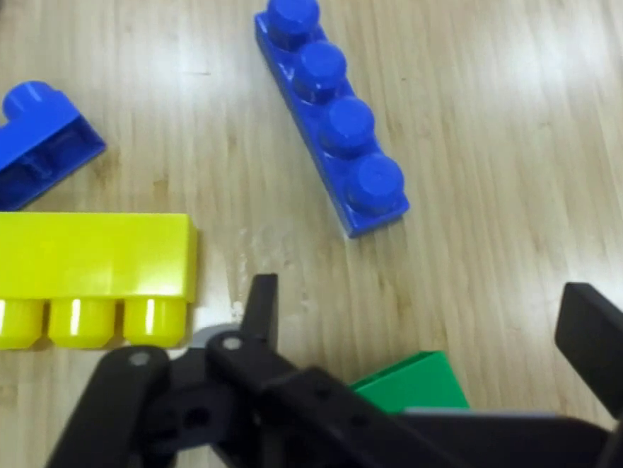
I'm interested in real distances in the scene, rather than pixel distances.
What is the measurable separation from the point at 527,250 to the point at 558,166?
5.3 centimetres

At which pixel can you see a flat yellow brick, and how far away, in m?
[78,255], 0.229 m

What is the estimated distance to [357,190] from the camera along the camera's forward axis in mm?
240

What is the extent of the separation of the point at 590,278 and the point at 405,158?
11.7cm

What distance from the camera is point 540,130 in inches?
11.32

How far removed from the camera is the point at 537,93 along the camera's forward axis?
292mm

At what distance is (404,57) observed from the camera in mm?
293

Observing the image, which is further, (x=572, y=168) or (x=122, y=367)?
(x=572, y=168)

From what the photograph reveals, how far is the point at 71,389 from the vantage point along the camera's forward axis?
0.248 metres

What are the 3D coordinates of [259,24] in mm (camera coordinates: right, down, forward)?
(-27, -109, 272)

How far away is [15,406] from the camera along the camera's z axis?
0.245 m

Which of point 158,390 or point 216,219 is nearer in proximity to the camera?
point 158,390

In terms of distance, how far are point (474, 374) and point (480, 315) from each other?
3.0cm

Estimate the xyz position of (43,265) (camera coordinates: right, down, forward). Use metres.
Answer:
(-0.115, 0.014, 0.228)

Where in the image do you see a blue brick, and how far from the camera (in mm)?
[332, 113], 241 mm

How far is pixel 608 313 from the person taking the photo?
13.3 cm

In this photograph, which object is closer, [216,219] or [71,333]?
[71,333]

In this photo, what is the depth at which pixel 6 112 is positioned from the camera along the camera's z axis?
247mm

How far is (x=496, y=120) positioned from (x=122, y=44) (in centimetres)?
21.0
